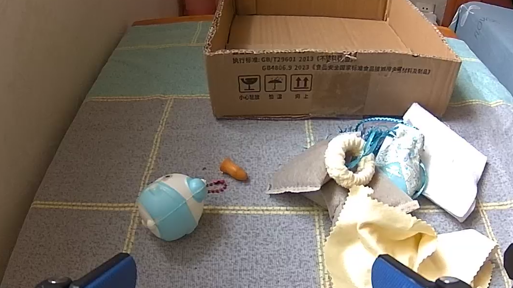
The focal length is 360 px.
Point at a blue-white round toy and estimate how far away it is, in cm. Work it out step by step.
Position in the image: (171, 204)
Endpoints: (162, 238), (178, 174)
Size in the image = sqrt((178 - 162)^2 + (238 - 174)^2) = 66 px
Real size: about 4.6 cm
Depth = focal length * real size / size in the image = 360 * 4.6 / 66 = 25.1 cm
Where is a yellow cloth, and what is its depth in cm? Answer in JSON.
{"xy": [367, 230], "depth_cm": 22.5}
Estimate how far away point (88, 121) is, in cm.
36.2
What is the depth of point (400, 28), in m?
0.45
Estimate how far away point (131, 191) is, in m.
0.29
